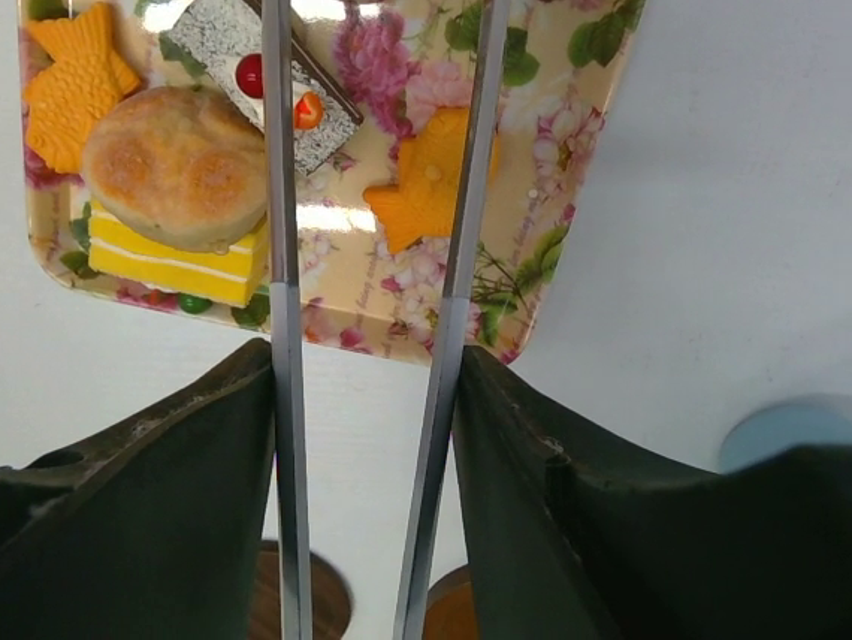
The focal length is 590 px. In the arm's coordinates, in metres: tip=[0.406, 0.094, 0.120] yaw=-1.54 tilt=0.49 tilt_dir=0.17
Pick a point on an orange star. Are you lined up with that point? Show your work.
Orange star: at (416, 192)
Spot straight below the gripper: (384, 236)
Gap right in the image ≈ 0.013 m
Gap up in the image ≈ 0.020 m
Image right, in the arm's axes = (cos(yaw), sin(yaw)) = (cos(-1.54), sin(-1.54)) = (0.031, -1.000)
Image up, in the arm's axes = (-sin(yaw), cos(yaw)) = (1.000, 0.031)
Move = gap right × image right + gap up × image up = 0.013 × (0.031, -1.000) + 0.020 × (1.000, 0.031) = (0.020, -0.012) m
Goal = tip + move = (0.406, 0.094) + (0.020, -0.012) = (0.426, 0.082) m
Length of the move = √(0.020² + (-0.012)²) = 0.023 m
Lined up (within 0.02 m)? 0.023 ≥ 0.02, so no
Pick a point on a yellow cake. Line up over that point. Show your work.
Yellow cake: at (175, 265)
Spot straight below the gripper: (384, 236)
Gap right in the image ≈ -0.079 m
Gap up in the image ≈ -0.008 m
Image right, in the arm's axes = (cos(yaw), sin(yaw)) = (cos(-1.54), sin(-1.54)) = (0.031, -1.000)
Image up, in the arm's axes = (-sin(yaw), cos(yaw)) = (1.000, 0.031)
Move = gap right × image right + gap up × image up = -0.079 × (0.031, -1.000) + (-0.008) × (1.000, 0.031) = (-0.010, 0.079) m
Goal = tip + move = (0.406, 0.094) + (-0.010, 0.079) = (0.396, 0.173) m
Length of the move = √((-0.010)² + 0.079²) = 0.080 m
Lined up already (within 0.02 m)? 0.080 ≥ 0.02, so no
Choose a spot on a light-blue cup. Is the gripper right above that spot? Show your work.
Light-blue cup: at (797, 431)
Spot straight below the gripper: (384, 236)
Gap right in the image ≈ 0.180 m
Gap up in the image ≈ -0.082 m
Image right, in the arm's axes = (cos(yaw), sin(yaw)) = (cos(-1.54), sin(-1.54)) = (0.031, -1.000)
Image up, in the arm's axes = (-sin(yaw), cos(yaw)) = (1.000, 0.031)
Move = gap right × image right + gap up × image up = 0.180 × (0.031, -1.000) + (-0.082) × (1.000, 0.031) = (-0.076, -0.183) m
Goal = tip + move = (0.406, 0.094) + (-0.076, -0.183) = (0.330, -0.089) m
Length of the move = √((-0.076)² + (-0.183)²) = 0.198 m
Lined up (within 0.02 m)? 0.198 ≥ 0.02, so no
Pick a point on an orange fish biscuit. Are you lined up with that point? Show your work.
Orange fish biscuit: at (76, 80)
Spot straight below the gripper: (384, 236)
Gap right in the image ≈ -0.112 m
Gap up in the image ≈ 0.059 m
Image right, in the arm's axes = (cos(yaw), sin(yaw)) = (cos(-1.54), sin(-1.54)) = (0.031, -1.000)
Image up, in the arm's axes = (-sin(yaw), cos(yaw)) = (1.000, 0.031)
Move = gap right × image right + gap up × image up = -0.112 × (0.031, -1.000) + 0.059 × (1.000, 0.031) = (0.056, 0.114) m
Goal = tip + move = (0.406, 0.094) + (0.056, 0.114) = (0.462, 0.208) m
Length of the move = √(0.056² + 0.114²) = 0.127 m
Lined up (within 0.02 m)? 0.127 ≥ 0.02, so no
